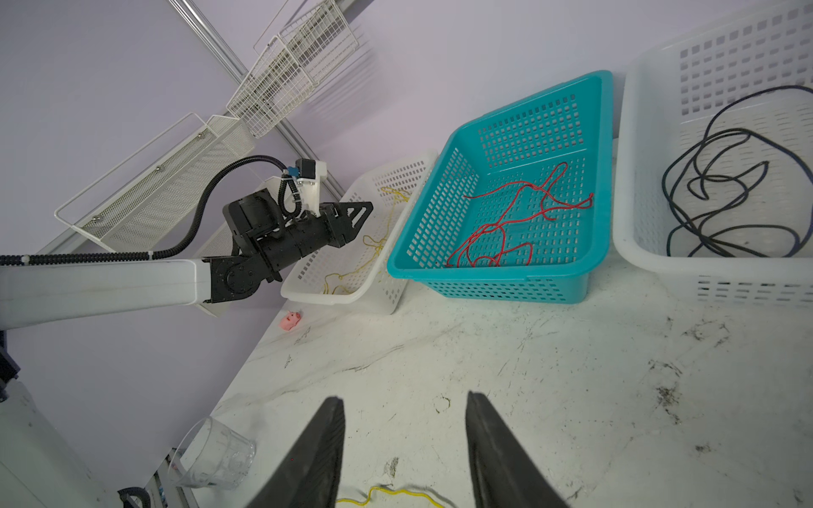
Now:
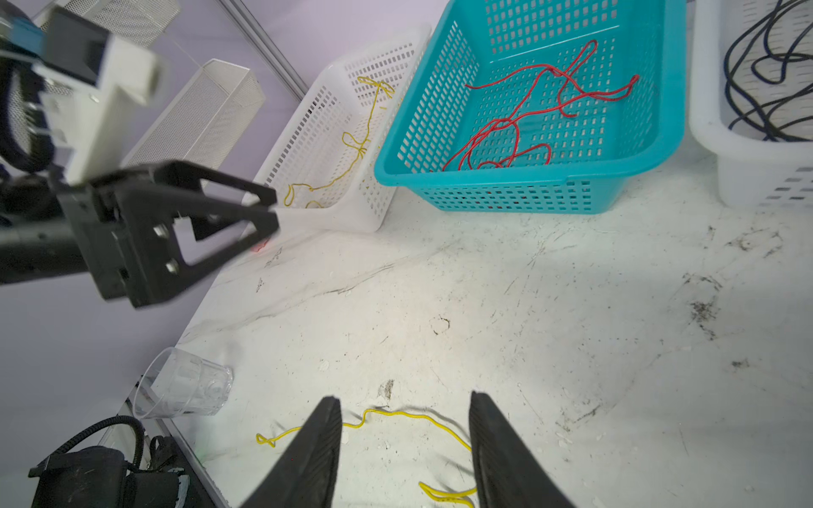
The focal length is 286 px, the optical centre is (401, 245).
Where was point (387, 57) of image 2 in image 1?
[405, 171]
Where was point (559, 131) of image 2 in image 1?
[542, 231]
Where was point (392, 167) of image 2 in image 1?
[402, 263]
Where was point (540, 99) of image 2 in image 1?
[527, 205]
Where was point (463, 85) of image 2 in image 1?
[463, 194]
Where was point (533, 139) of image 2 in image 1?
[522, 237]
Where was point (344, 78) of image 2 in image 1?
[371, 186]
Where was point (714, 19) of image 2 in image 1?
[629, 162]
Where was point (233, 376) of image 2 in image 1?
[255, 451]
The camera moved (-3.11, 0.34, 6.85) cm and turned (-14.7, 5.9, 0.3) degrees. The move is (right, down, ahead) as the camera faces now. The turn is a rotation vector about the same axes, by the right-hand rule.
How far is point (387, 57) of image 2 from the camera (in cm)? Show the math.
In image 1: (405, 171)
Lens distortion: small, but non-square pixels can throw off triangulation
Depth: about 53.2 cm
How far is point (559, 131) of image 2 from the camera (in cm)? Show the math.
In image 1: (542, 231)
Lens distortion: small
Without the rotation = (542, 231) rotated by (14.7, -5.9, -0.3) degrees = (512, 156)
Disparity in x = 512 - 559 = -47 px
Pixels from centre = 512 - 401 = 111 px
Depth = (focal length * move right - pixels from centre * move ahead) / disparity = (286 * (-3.11) - 111 * 6.85) / (-47) = (-889.46 - 760.35) / (-47) = -1649.81 / (-47) = 35.1 cm
